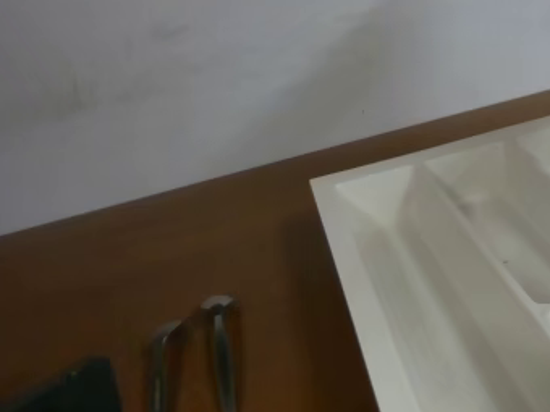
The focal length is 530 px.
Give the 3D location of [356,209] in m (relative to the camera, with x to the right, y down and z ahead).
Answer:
(0.070, 0.003, 0.439)

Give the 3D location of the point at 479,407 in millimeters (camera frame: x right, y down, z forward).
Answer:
(113, 112, 277)

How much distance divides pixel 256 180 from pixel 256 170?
1.02 inches

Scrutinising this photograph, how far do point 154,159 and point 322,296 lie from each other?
0.309 meters

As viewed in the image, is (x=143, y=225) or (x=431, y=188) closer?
(x=431, y=188)

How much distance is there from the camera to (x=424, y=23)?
1.894 ft

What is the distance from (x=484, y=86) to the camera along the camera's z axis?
2.011 feet

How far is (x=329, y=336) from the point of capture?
0.359 meters

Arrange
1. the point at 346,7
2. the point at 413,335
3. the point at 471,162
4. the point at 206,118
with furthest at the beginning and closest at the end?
1. the point at 206,118
2. the point at 346,7
3. the point at 471,162
4. the point at 413,335

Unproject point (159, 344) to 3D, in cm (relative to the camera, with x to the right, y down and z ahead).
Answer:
(-8.1, 10.0, 40.2)

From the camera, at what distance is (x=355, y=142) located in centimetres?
62.5

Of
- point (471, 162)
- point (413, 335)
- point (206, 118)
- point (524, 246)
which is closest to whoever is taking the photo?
point (413, 335)

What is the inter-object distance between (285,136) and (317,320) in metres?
0.298

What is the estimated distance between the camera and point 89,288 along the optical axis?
501 millimetres

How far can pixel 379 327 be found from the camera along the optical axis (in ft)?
0.928

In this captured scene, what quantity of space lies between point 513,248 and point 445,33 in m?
0.310

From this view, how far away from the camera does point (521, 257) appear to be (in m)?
0.369

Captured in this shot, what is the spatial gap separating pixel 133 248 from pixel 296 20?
0.952 ft

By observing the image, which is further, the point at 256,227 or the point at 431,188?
the point at 256,227

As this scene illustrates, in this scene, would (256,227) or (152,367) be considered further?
(256,227)

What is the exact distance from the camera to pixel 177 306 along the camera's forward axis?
439 millimetres

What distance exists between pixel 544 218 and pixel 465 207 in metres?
0.080

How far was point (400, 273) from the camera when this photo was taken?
0.395 metres
